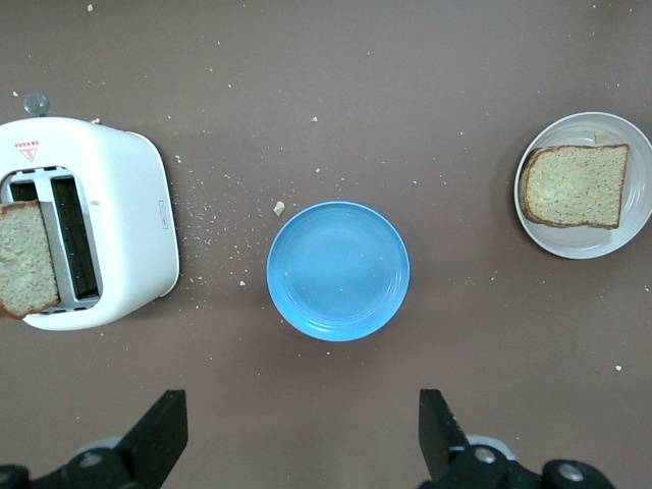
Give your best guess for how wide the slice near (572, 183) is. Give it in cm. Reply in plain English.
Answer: roughly 14.1 centimetres
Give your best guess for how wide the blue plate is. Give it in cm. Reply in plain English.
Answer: roughly 19.7 centimetres
